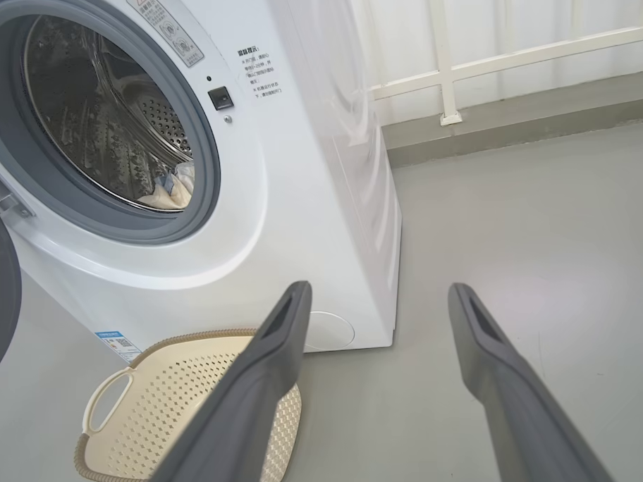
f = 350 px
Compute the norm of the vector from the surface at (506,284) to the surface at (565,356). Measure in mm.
169 millimetres.

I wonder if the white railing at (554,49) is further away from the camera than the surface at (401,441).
Yes.

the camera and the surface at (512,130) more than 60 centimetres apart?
Yes.

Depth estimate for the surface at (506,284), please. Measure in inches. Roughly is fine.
23 inches.

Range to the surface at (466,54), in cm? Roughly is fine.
102 centimetres.

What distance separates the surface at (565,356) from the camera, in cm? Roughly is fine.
45 centimetres.

